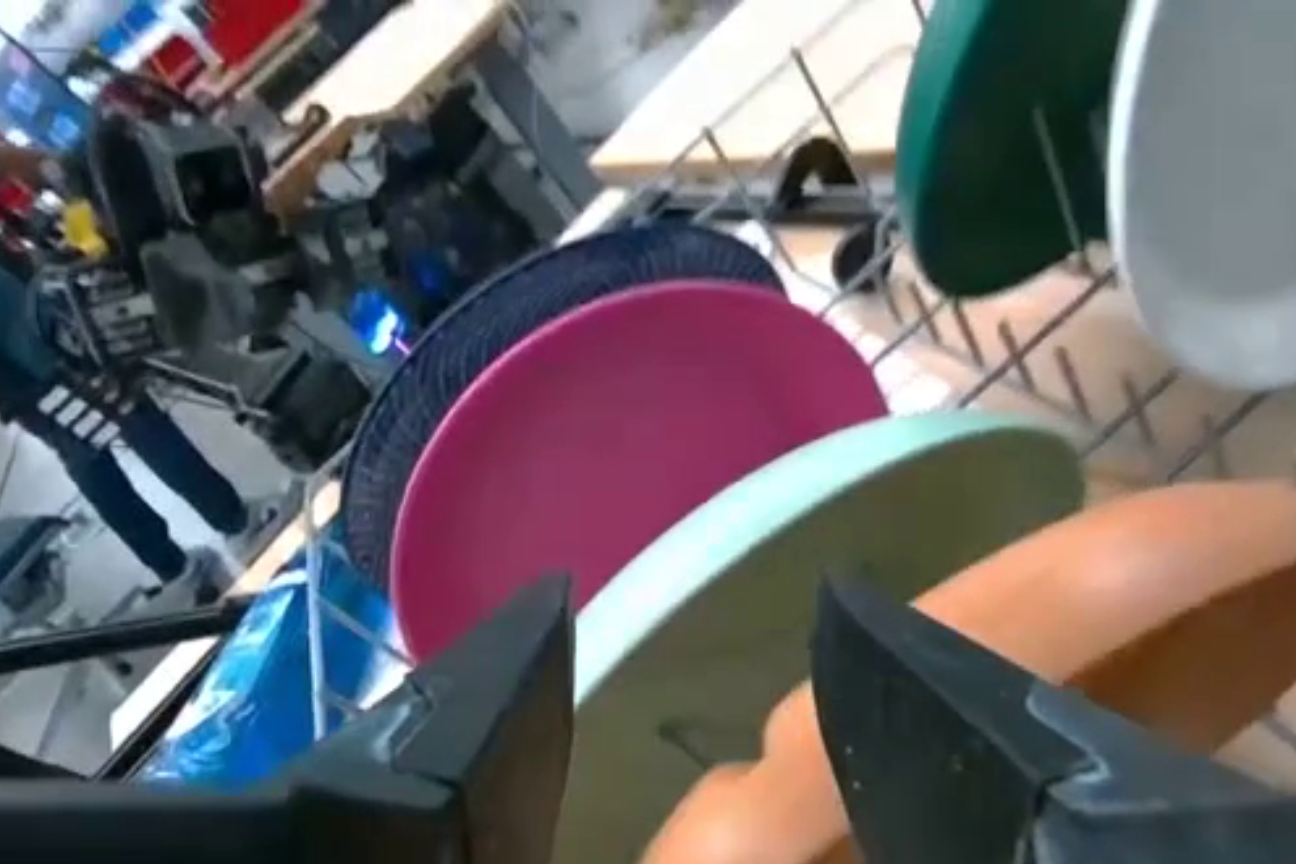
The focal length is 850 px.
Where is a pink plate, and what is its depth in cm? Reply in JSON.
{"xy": [689, 375], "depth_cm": 28.0}
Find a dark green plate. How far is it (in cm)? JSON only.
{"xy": [1017, 56], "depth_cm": 26.3}
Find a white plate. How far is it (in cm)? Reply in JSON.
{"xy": [1271, 82], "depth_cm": 24.4}
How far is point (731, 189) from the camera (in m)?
0.766
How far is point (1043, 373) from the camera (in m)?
0.441
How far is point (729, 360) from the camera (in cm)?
28.2
